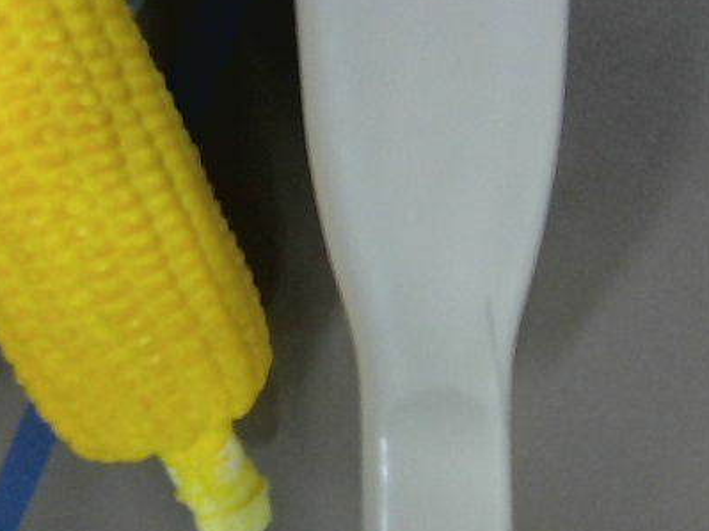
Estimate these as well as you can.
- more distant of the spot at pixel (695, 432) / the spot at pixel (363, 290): The spot at pixel (695, 432).
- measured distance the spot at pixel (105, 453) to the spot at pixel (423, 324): 3 inches.
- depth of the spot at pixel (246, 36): 7 inches.
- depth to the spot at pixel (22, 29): 5 inches.
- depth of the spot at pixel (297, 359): 8 inches.
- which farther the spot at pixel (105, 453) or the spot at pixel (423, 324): The spot at pixel (105, 453).
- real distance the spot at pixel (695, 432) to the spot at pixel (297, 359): 4 inches.
